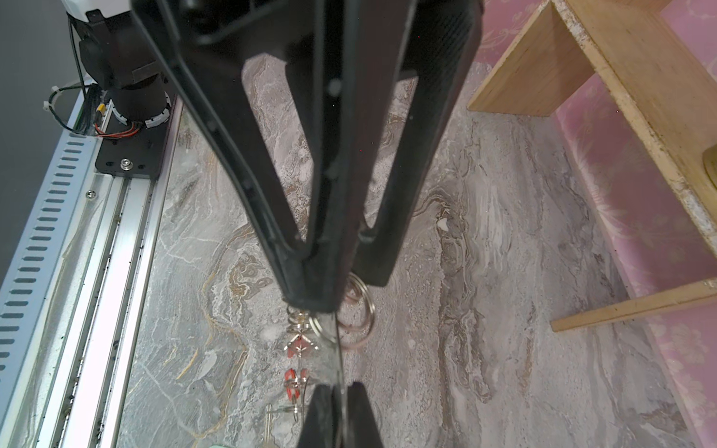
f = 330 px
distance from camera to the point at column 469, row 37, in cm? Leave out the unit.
8.9
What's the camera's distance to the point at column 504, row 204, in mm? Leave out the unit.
560
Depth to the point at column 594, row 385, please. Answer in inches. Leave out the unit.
18.3
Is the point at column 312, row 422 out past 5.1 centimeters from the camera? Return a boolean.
True
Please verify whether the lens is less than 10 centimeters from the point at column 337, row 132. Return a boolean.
True
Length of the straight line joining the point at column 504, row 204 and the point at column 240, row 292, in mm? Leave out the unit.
436
